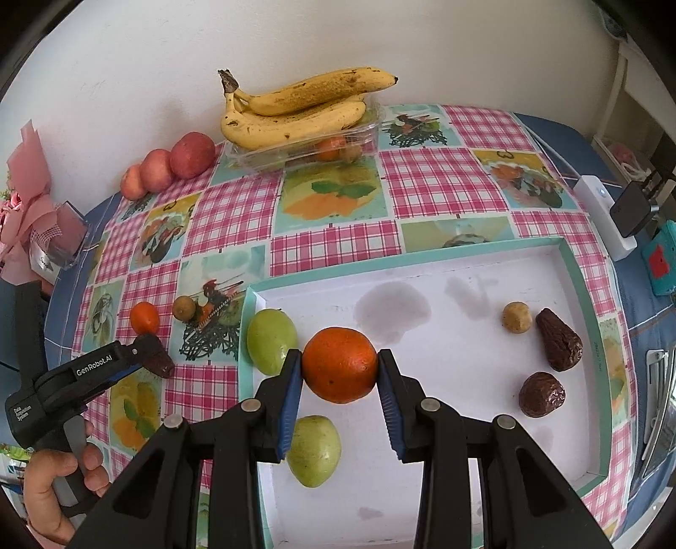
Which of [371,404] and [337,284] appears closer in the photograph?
[371,404]

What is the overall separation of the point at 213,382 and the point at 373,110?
33.4 cm

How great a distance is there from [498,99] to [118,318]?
0.688 meters

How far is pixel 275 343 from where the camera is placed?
17.6 cm

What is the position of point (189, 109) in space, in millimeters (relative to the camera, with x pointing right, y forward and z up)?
(-255, 311, 312)

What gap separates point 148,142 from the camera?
0.347 m

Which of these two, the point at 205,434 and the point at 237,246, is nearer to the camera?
the point at 205,434

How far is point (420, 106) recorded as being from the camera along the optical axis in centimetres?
31.8

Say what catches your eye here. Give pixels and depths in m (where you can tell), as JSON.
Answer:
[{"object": "tray", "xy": [571, 270]}, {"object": "orange", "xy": [340, 364], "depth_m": 0.105}]

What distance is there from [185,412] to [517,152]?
50.6 centimetres

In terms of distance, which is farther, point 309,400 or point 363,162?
point 363,162

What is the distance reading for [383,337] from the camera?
0.196 meters

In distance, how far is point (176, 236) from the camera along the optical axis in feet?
0.956

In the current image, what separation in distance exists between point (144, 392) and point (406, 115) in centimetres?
50.2

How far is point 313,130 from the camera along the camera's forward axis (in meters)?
0.238

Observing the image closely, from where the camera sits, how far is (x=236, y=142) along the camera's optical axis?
24.6 centimetres

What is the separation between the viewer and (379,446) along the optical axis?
163 mm

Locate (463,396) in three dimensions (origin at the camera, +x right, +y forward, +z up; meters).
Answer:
(0.094, 0.166, -0.079)
